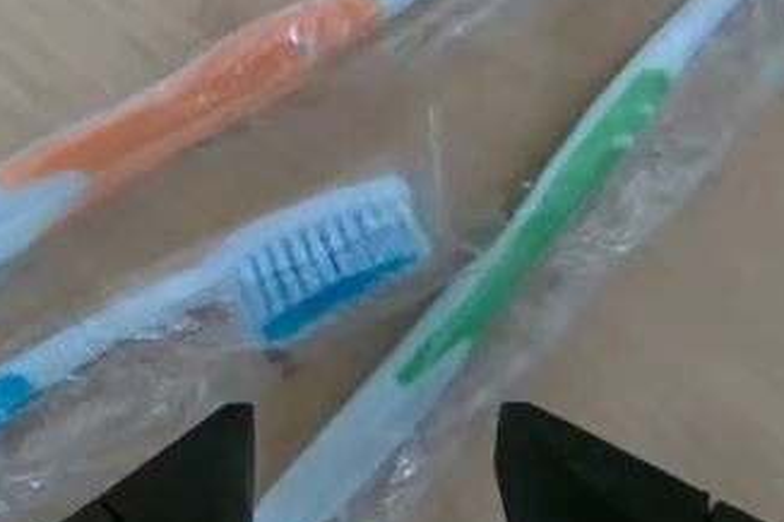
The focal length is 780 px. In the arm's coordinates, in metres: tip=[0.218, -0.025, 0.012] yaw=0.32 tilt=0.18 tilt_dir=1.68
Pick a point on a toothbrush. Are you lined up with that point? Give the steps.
Toothbrush: pixel (467, 309)
Spot straight below the gripper: (358, 383)
Gap right in the picture ~ 0.019 m
Gap up in the picture ~ 0.012 m
Picture right, in the arm's axes = (cos(yaw), sin(yaw)) = (cos(0.32), sin(0.32)) = (0.949, 0.315)
Picture up, in the arm's axes = (-sin(yaw), cos(yaw)) = (-0.315, 0.949)
Move = gap right * picture right + gap up * picture up = 0.019 * (0.949, 0.315) + 0.012 * (-0.315, 0.949) = (0.014, 0.017) m
Target = tip + move = (0.218, -0.025) + (0.014, 0.017) = (0.232, -0.008) m
Length of the move = sqrt(0.014**2 + 0.017**2) = 0.022 m
Lined up (within 0.02 m)? 0.022 >= 0.02, so no
